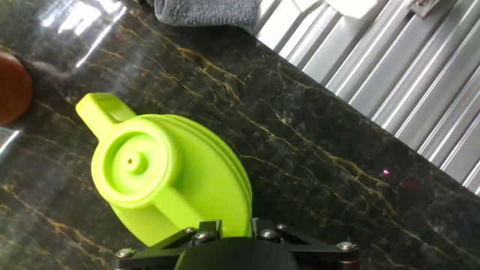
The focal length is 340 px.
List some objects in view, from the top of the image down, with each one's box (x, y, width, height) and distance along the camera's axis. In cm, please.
brown round object: [0, 50, 33, 75]; 42.5 cm
lime green plastic kettle: [76, 93, 176, 153]; 29.2 cm

